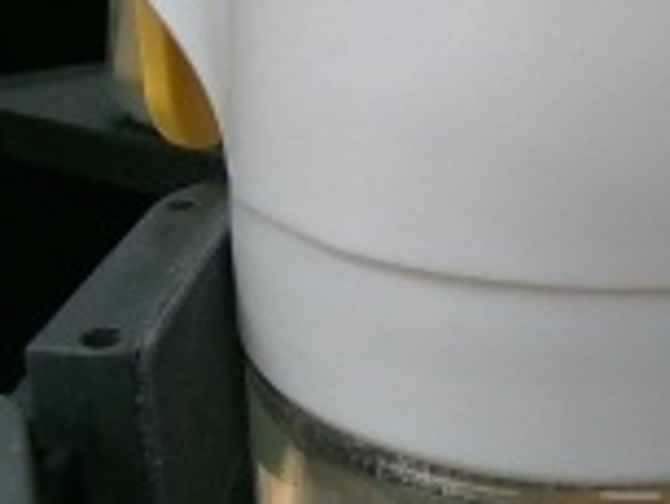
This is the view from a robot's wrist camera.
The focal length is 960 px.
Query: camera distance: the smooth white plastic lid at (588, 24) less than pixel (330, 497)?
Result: yep
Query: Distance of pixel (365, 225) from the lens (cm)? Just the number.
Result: 6.5
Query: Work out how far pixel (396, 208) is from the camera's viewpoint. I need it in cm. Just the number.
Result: 6.3
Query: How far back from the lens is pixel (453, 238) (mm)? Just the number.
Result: 62
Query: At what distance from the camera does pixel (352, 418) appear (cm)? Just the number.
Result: 7.1
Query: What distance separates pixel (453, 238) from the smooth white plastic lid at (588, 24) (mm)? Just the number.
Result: 16
